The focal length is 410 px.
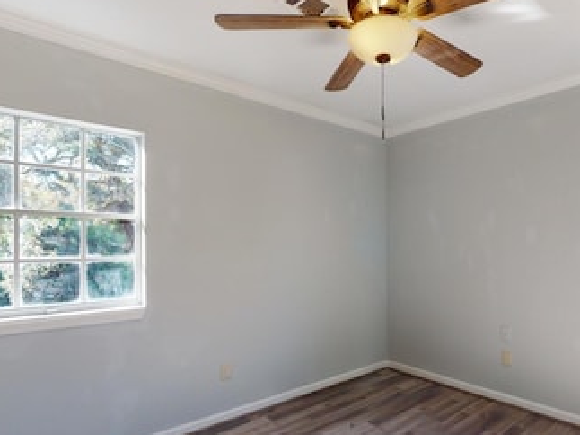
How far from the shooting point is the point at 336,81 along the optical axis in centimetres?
223

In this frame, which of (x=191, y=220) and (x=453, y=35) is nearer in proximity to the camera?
(x=453, y=35)

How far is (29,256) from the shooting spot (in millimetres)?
2607

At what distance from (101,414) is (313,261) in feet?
5.81

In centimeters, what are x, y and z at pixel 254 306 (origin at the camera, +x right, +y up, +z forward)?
(-23, -68, 323)

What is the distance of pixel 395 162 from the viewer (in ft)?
13.1

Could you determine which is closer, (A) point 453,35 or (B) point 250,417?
(A) point 453,35

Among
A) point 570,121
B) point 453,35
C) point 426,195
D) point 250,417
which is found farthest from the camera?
point 426,195

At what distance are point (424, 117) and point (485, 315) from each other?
1.83m

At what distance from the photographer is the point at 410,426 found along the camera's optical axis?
2726 mm

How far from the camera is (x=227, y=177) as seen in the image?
315 centimetres

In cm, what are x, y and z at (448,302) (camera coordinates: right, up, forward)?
(143, -76, 343)

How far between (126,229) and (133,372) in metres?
0.90

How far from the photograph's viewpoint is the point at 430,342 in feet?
11.7

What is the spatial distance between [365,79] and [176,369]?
2.37 metres

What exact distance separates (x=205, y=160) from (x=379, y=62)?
1696 millimetres

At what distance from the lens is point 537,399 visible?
8.96 feet

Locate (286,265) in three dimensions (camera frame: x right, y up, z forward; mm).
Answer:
(16, -392, 3416)

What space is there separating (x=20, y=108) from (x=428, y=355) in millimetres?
3422

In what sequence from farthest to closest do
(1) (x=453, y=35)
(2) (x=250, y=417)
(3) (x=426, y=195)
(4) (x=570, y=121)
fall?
1. (3) (x=426, y=195)
2. (2) (x=250, y=417)
3. (4) (x=570, y=121)
4. (1) (x=453, y=35)

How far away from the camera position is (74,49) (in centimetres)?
266

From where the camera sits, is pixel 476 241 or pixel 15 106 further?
pixel 476 241

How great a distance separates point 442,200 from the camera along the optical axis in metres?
3.50
